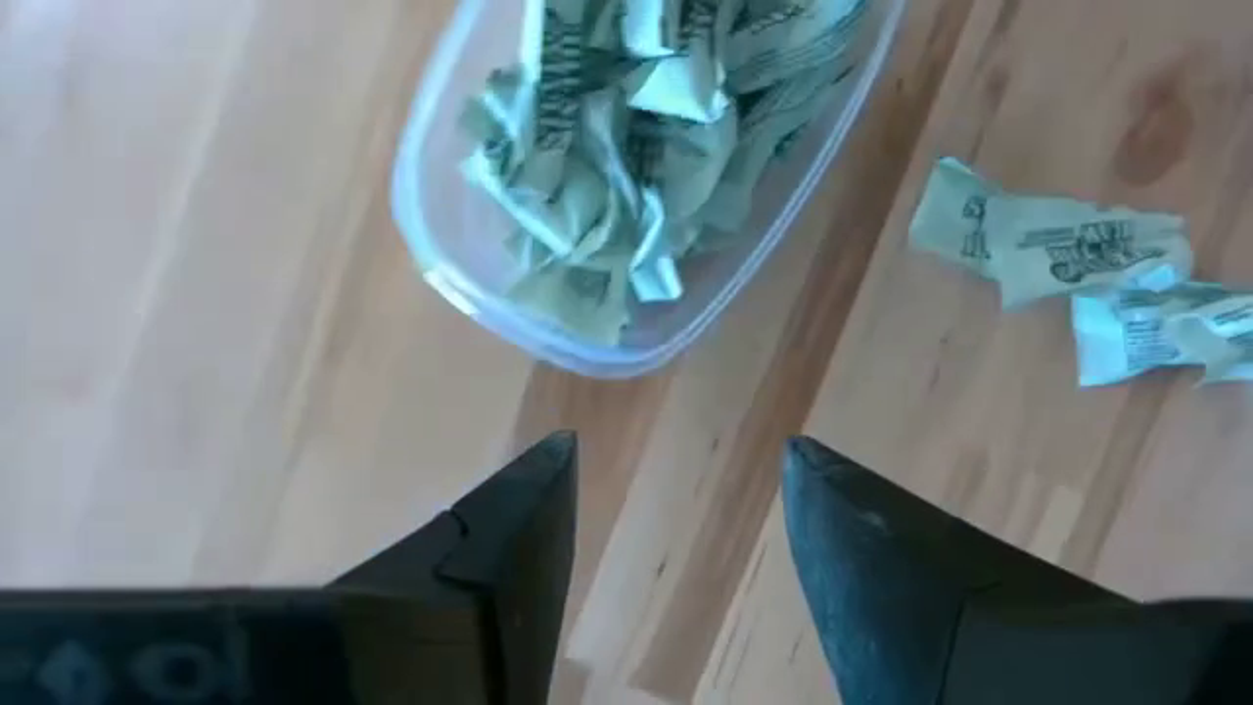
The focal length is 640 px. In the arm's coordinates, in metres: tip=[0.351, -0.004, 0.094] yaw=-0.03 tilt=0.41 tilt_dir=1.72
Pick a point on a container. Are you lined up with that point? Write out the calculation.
Container: pixel (455, 224)
Spot straight below the gripper: (687, 433)
Gap right in the picture ≈ -0.074 m
Gap up in the picture ≈ 0.069 m
Picture right, in the arm's axes = (cos(yaw), sin(yaw)) = (cos(-0.03), sin(-0.03)) = (1.000, -0.030)
Picture up, in the arm's axes = (-sin(yaw), cos(yaw)) = (0.030, 1.000)
Move = gap right × picture right + gap up × picture up = -0.074 × (1.000, -0.030) + 0.069 × (0.030, 1.000) = (-0.072, 0.071) m
Goal = tip + move = (0.351, -0.004) + (-0.072, 0.071) = (0.279, 0.067) m
Length of the move = √((-0.072)² + 0.071²) = 0.101 m
Lined up (within 0.02 m)? 0.101 ≥ 0.02, so no
